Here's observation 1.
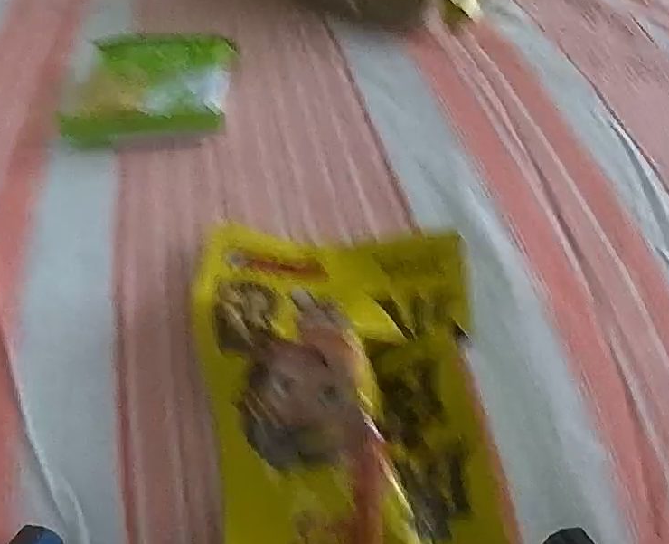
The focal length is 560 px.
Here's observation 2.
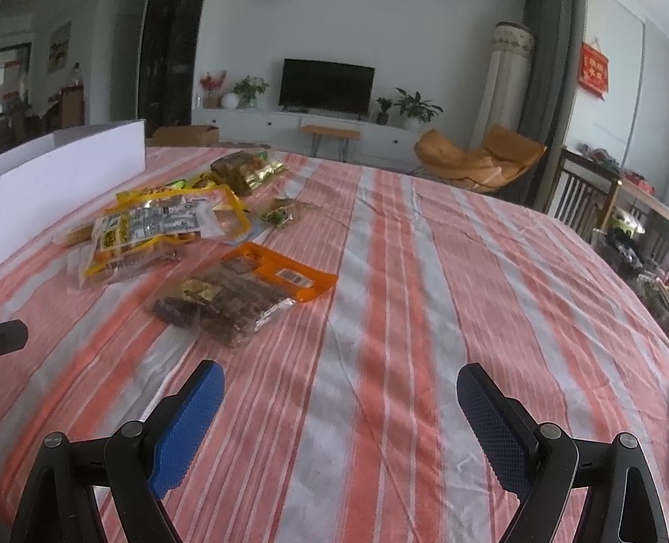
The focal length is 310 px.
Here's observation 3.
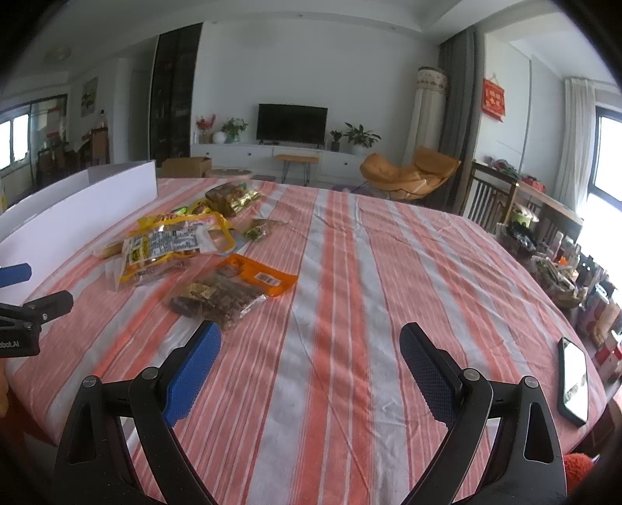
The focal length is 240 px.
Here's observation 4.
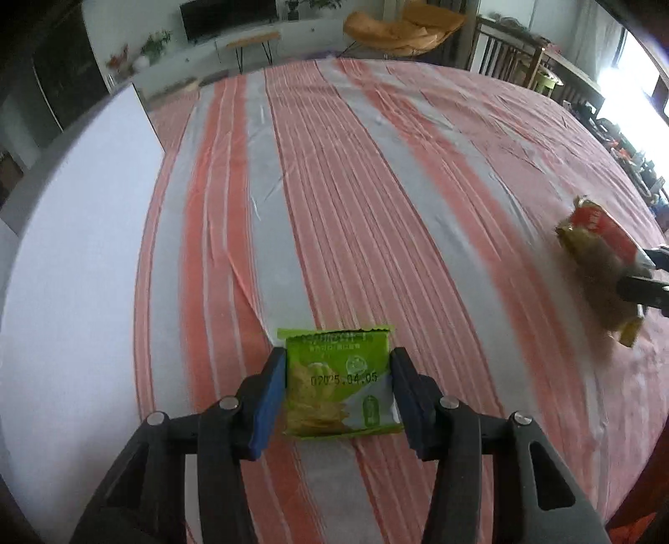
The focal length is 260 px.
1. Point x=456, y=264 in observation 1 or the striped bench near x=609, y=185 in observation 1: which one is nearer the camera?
point x=456, y=264 in observation 1
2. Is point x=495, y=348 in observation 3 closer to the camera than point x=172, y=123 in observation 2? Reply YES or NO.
YES
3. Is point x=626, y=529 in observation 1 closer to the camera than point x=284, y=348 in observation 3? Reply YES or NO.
YES
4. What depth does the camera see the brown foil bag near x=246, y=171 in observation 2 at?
0.402m
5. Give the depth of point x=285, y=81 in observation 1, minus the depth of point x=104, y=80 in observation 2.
-2.532m
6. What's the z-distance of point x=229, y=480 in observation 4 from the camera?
0.046m
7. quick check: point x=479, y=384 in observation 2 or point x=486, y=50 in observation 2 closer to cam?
point x=479, y=384 in observation 2
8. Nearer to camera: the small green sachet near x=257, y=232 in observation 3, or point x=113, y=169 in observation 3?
the small green sachet near x=257, y=232 in observation 3
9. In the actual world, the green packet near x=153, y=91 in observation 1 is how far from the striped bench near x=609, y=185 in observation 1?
0.160m
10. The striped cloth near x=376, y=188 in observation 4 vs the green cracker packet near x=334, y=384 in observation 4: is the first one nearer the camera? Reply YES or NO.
NO
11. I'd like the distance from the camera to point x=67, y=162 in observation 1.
0.170m
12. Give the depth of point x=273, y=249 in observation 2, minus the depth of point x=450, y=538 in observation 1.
0.212m
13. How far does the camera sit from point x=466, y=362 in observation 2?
0.213m
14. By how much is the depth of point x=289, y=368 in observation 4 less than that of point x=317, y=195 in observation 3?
0.513m
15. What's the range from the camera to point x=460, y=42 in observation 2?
2.190m
